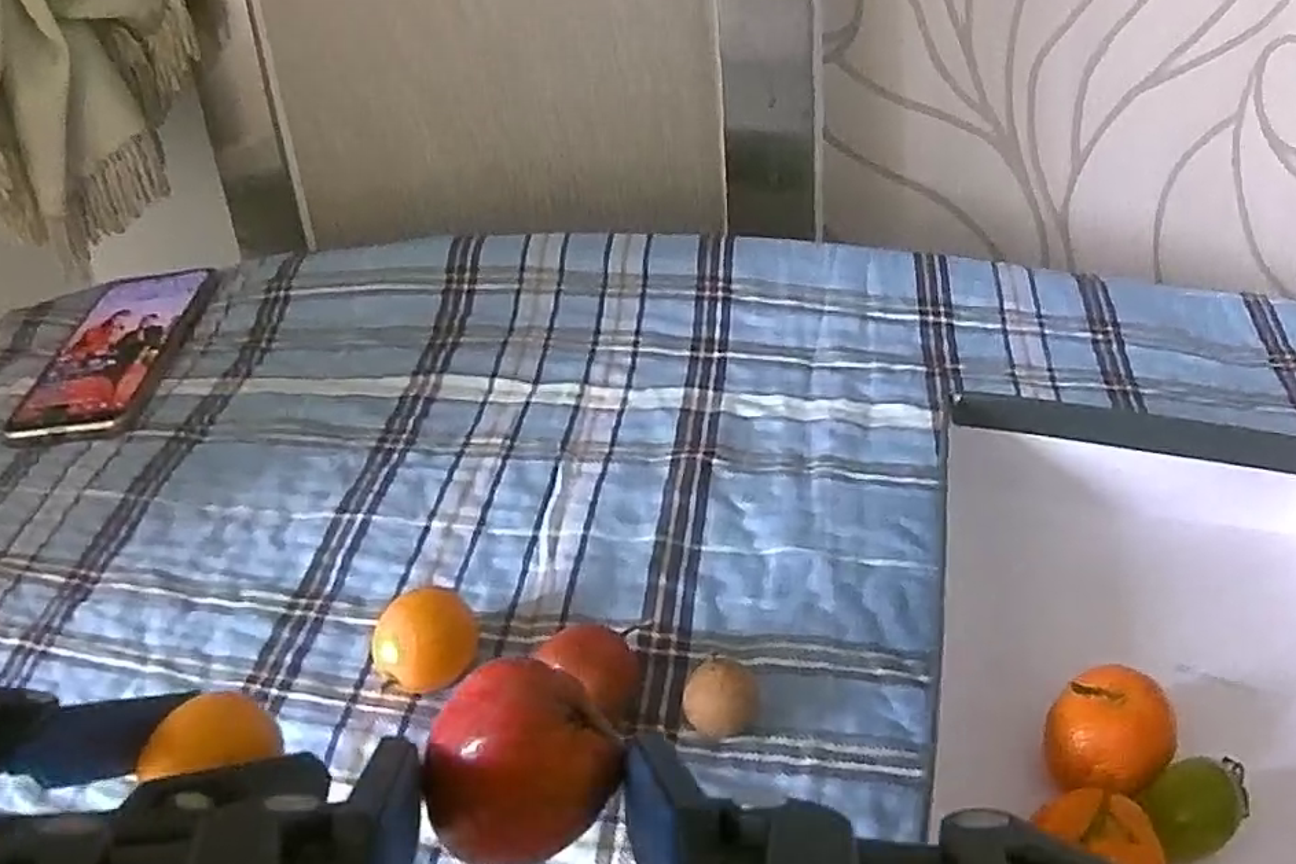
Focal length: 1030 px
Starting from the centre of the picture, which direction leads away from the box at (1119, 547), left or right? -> left
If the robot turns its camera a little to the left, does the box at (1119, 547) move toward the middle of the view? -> no
